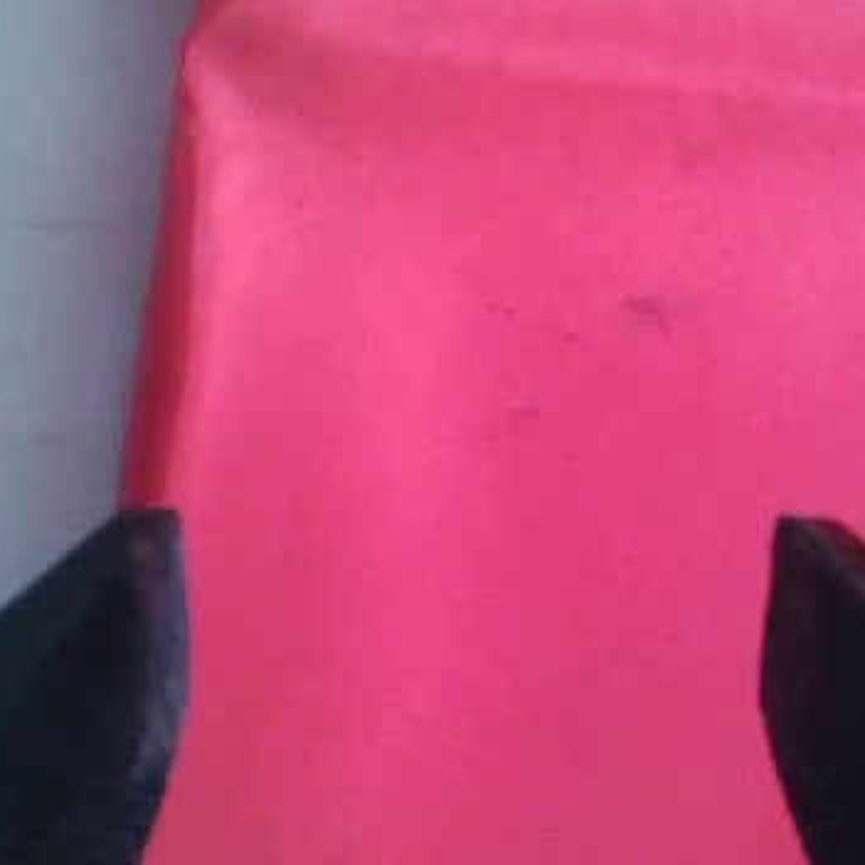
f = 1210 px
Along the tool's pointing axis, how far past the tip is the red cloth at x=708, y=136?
10.4 centimetres in the pointing direction.
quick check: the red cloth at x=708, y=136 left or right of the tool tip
Right!
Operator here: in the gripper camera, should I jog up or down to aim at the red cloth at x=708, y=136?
Go up to aim at the red cloth at x=708, y=136.
